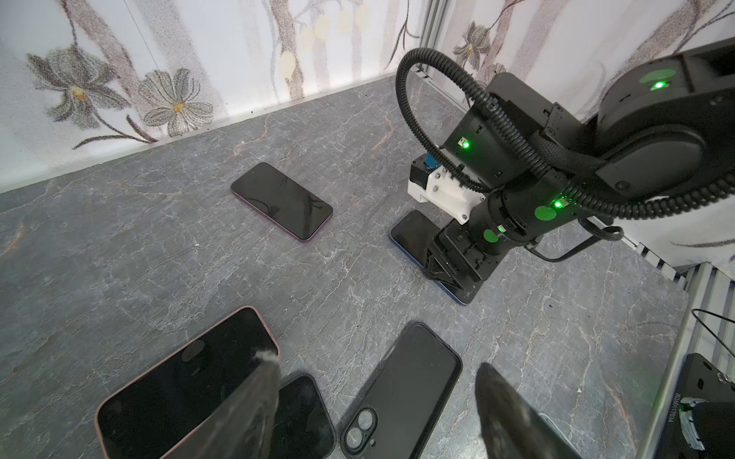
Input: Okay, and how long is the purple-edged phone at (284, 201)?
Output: 14.5 cm end to end.
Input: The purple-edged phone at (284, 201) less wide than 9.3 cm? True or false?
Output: true
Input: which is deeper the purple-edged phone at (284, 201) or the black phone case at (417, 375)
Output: My answer is the purple-edged phone.
